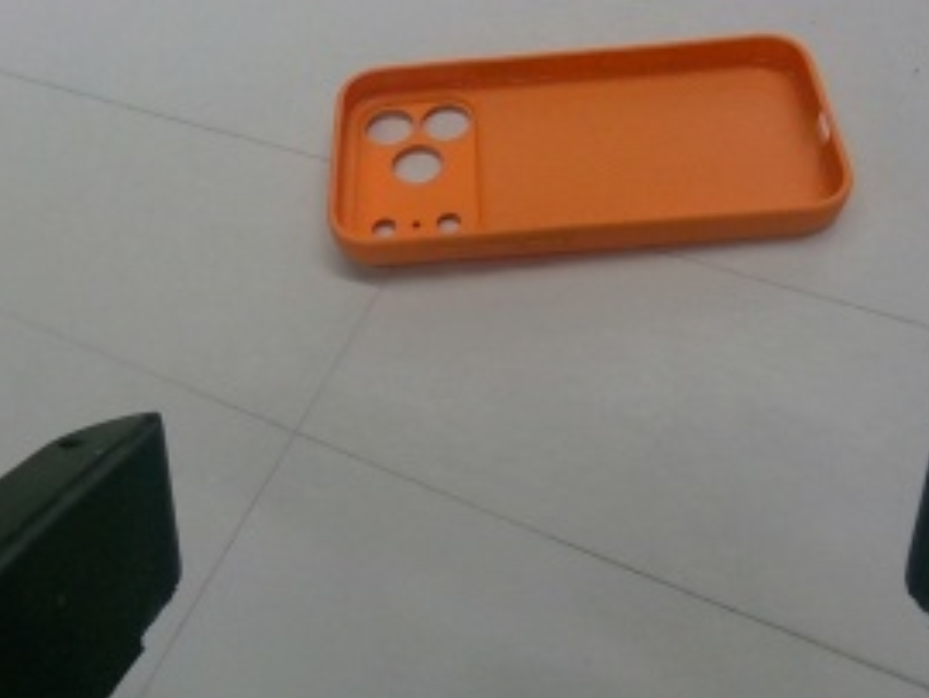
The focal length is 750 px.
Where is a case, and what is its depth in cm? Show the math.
Position in the image: (586, 146)
Endpoints: (331, 172), (838, 131)
Apparent size = sqrt((838 - 331)**2 + (172 - 131)**2) = 509 px
Actual size ~ 15.8 cm
Depth = focal length * actual size / apparent size = 750 * 15.8 / 509 = 23.3 cm
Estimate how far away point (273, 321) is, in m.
0.228
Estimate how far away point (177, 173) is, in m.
0.261
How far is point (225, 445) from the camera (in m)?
0.211
